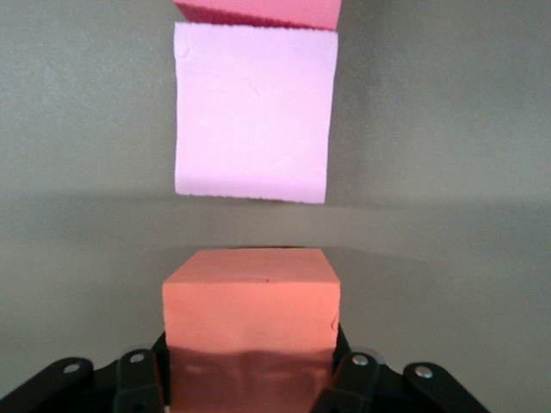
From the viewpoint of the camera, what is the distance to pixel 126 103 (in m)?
0.180

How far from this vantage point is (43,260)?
0.648 ft

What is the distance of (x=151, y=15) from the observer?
0.172 metres

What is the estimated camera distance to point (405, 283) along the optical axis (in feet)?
0.632

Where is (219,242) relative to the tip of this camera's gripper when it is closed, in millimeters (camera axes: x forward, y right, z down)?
(27, -23, -44)

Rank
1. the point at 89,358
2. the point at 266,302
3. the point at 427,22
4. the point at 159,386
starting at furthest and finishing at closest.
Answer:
the point at 89,358, the point at 427,22, the point at 266,302, the point at 159,386

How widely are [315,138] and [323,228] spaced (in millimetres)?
67

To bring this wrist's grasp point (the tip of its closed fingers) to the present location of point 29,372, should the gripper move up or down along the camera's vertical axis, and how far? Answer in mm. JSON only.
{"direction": "down", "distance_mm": 41}

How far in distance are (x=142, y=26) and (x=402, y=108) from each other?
143mm

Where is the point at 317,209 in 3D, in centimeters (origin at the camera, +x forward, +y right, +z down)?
(18.6, 2.2, 0.0)

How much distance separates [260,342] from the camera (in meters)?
0.118

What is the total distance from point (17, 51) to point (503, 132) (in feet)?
0.861

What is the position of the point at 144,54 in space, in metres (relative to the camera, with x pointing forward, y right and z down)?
(0.175, -0.071, -0.082)

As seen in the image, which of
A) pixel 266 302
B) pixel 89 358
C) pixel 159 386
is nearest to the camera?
pixel 159 386

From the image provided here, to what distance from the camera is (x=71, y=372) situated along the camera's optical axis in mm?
103

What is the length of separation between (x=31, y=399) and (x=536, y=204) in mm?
236

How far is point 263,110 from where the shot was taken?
0.439ft

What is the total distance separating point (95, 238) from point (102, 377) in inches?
4.15

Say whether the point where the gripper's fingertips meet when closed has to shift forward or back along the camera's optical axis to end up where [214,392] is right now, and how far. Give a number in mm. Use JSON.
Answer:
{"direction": "back", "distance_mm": 44}

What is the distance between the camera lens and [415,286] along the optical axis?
0.633ft

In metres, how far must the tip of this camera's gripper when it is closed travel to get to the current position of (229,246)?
0.053

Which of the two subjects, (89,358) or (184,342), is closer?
(184,342)

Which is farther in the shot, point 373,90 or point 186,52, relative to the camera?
point 373,90

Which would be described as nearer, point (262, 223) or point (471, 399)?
point (471, 399)

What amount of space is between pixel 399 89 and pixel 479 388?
18.5 centimetres

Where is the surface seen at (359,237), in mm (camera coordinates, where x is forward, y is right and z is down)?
(188, 46, 16)

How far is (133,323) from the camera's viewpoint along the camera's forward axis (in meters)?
0.203
